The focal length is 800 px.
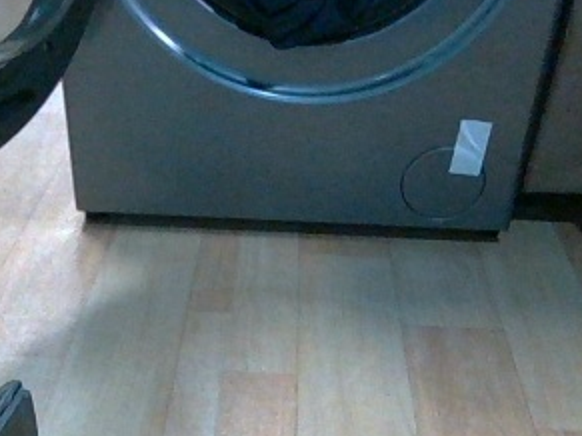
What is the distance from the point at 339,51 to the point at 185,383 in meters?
0.432

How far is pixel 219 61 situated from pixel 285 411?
42.4 centimetres

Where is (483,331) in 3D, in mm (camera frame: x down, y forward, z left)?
(141, 988, -238)

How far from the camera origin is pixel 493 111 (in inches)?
40.39

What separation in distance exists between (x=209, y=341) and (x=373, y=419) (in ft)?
0.708

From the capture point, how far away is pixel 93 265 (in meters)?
1.032

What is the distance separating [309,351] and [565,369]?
30.5cm

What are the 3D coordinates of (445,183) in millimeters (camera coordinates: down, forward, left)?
(-46, 1082, -207)

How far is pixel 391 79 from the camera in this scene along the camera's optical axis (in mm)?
996

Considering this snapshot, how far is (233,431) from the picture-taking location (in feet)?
2.707

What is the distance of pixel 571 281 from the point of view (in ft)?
3.579

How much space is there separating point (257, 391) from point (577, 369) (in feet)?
1.258

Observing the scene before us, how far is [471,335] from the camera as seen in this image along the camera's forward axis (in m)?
0.979

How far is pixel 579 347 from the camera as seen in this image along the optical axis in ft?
3.207

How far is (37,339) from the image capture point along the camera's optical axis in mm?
913

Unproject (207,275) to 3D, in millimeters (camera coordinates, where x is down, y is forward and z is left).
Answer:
(75, 1035, 110)

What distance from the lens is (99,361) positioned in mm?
894

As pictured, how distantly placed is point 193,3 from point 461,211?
45.6cm
